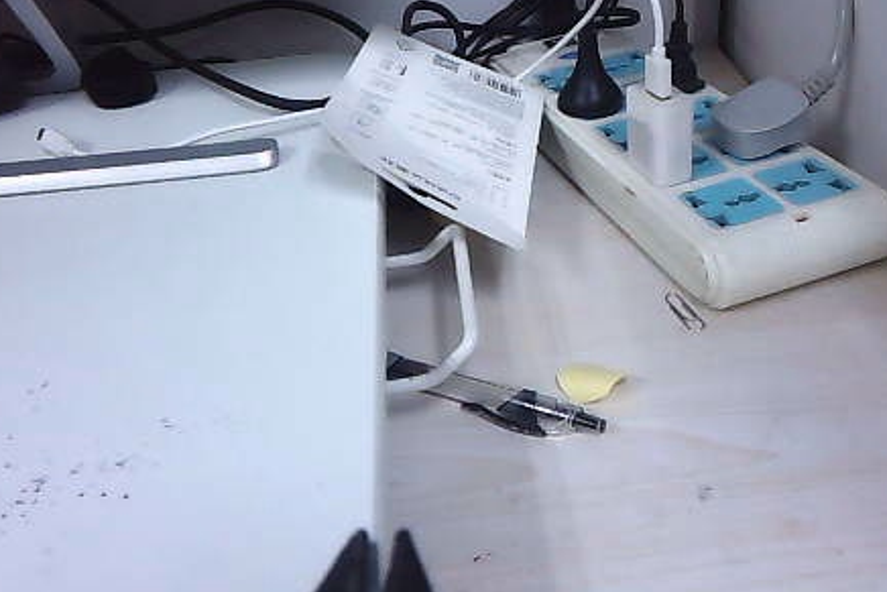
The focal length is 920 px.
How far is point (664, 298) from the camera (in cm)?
41.5
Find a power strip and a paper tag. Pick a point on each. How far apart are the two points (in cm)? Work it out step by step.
Power strip: at (723, 180), depth ≈ 43.0 cm
Paper tag: at (440, 133), depth ≈ 44.9 cm
Difference in the image plane ≈ 13.4 cm
Depth difference = 44.9 - 43.0 = 1.9 cm
Distance = √(difference in the image plane² + depth difference²) = √(13.4² + 1.9²) = 13.5 cm
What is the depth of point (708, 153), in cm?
45.1
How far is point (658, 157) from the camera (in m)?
0.43
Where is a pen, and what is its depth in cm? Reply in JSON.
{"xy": [509, 407], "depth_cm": 35.8}
